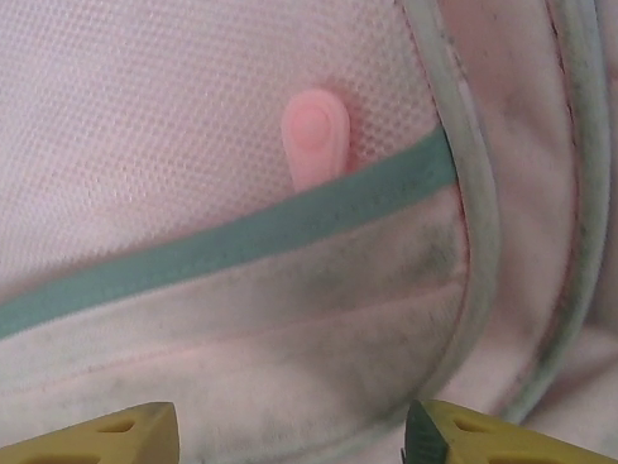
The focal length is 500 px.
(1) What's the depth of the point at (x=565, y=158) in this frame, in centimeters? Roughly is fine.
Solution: Somewhere near 10 cm.
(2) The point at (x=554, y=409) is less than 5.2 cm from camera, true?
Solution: No.
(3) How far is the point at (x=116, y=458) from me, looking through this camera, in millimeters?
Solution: 68 mm or so.
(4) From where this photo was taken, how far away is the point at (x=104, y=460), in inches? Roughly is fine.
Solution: 3 in, roughly.
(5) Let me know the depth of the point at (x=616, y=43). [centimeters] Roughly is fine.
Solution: I'd say 10 cm.
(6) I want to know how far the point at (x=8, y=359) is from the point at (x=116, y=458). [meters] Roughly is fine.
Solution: Somewhere around 0.11 m.
